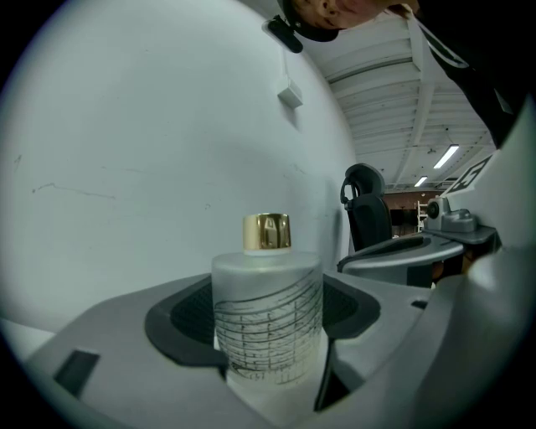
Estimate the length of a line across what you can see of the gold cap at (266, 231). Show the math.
Physical size ≈ 1.9 cm
Edges: (265, 214), (267, 249)
Size in the image = √((267 - 265)² + (249 - 214)²) = 35 px
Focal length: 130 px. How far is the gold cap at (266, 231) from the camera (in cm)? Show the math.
Depth = focal length · physical size / size in the image = 130 · 1.9 / 35 = 7.1 cm
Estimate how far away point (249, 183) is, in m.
0.23
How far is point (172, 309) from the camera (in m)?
0.04
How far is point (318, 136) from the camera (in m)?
0.51
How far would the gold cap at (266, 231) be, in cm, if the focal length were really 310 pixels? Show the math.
Depth = focal length · physical size / size in the image = 310 · 1.9 / 35 = 16.8 cm
